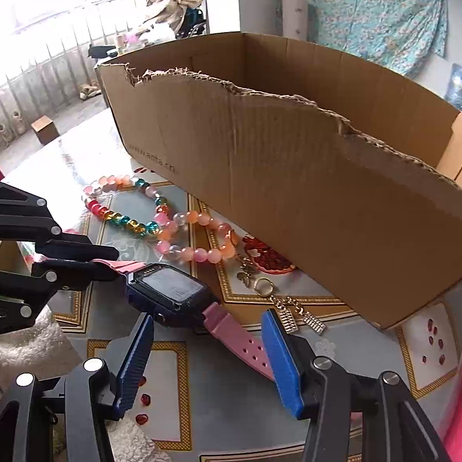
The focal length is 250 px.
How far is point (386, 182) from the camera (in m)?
0.079
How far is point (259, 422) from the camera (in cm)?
12.0
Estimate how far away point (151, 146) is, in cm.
20.5
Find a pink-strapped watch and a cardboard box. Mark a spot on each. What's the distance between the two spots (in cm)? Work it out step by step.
Pink-strapped watch: pixel (162, 291), depth ≈ 13.8 cm
Cardboard box: pixel (380, 197), depth ≈ 8.6 cm
Gap across the image ≈ 11.1 cm
Depth gap = 13.8 - 8.6 = 5.2 cm
Total distance = sqrt(gap across the image^2 + depth gap^2) = sqrt(11.1^2 + 5.2^2) = 12.3 cm
